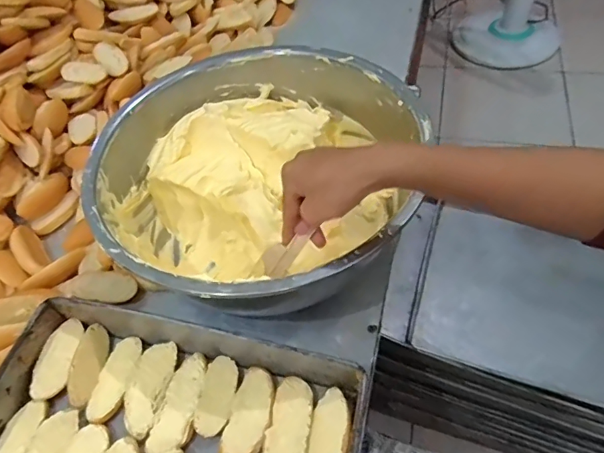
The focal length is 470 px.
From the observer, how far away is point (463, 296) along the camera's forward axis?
0.803 m

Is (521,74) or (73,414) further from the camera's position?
(521,74)

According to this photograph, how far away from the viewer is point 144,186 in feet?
2.081

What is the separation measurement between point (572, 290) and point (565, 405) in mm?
179

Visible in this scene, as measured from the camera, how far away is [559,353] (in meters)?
0.746

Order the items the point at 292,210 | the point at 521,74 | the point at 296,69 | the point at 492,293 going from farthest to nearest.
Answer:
the point at 521,74 > the point at 492,293 > the point at 296,69 > the point at 292,210

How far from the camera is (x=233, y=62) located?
65.3 centimetres

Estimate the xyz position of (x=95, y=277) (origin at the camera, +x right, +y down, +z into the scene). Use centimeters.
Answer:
(-25.9, 6.5, 56.7)

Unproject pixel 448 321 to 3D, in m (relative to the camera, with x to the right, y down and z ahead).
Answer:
(0.242, 0.159, 0.796)

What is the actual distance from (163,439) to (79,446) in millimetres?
88

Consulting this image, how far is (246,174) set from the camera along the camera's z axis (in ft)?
2.066

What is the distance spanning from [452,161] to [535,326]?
516 millimetres

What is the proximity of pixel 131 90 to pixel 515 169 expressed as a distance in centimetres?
59.6

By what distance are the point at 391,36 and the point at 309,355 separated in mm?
679

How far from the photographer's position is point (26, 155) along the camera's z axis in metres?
0.651

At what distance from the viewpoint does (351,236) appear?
0.543 meters

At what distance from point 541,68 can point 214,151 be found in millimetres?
1534

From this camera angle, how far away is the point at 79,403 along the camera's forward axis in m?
0.476

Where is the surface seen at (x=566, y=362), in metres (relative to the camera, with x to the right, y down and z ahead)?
(0.400, 0.206, 0.740)

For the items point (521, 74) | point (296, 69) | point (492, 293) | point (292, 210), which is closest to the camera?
point (292, 210)

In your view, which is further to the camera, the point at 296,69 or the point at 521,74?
the point at 521,74

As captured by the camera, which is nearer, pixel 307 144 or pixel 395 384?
pixel 307 144

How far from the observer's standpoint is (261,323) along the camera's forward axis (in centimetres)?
54.5
